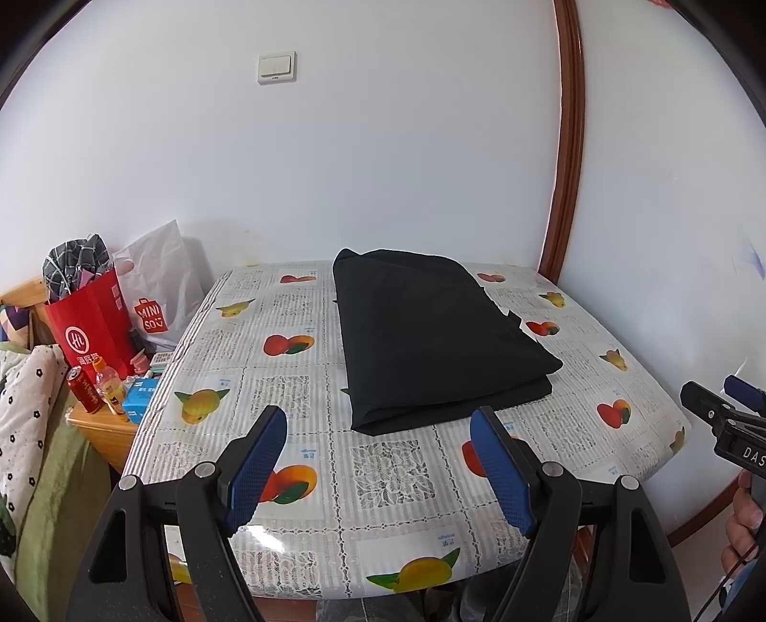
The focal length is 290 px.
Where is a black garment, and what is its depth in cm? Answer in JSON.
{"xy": [440, 335], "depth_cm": 37.1}
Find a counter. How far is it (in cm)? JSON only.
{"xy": [392, 479], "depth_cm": 25.7}
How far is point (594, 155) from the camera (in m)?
0.519
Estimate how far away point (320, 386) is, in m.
0.360
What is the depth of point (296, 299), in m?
0.543
